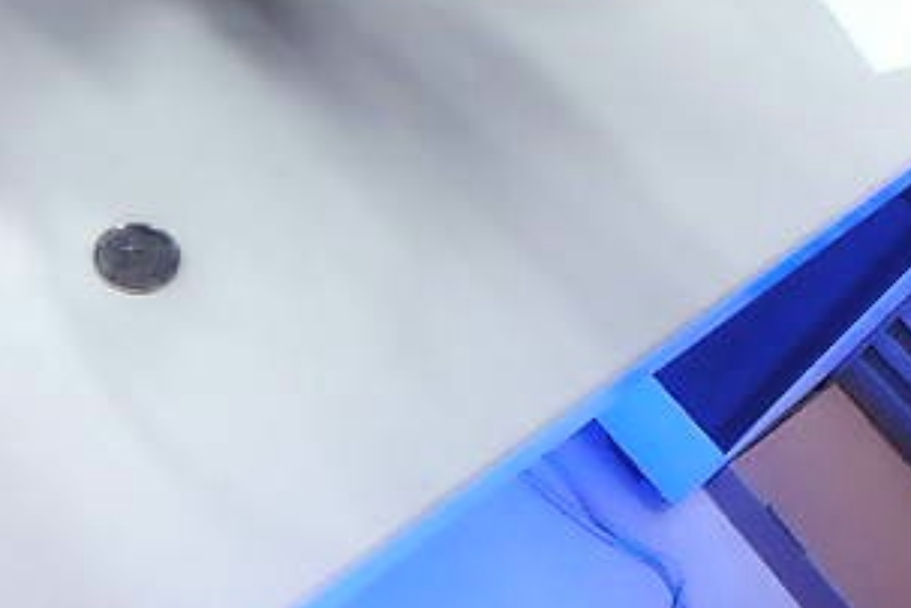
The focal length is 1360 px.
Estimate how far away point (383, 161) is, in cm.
35.1
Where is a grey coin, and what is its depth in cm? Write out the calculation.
Location: (136, 263)
Endpoints: (94, 258), (181, 258)
Span in the image = 181 - 94 = 87 px
Real span ≈ 1.9 cm
Depth = focal length · real span / span in the image = 1360 · 1.9 / 87 = 29.7 cm
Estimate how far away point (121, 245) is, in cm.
31.0
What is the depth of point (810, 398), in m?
1.364
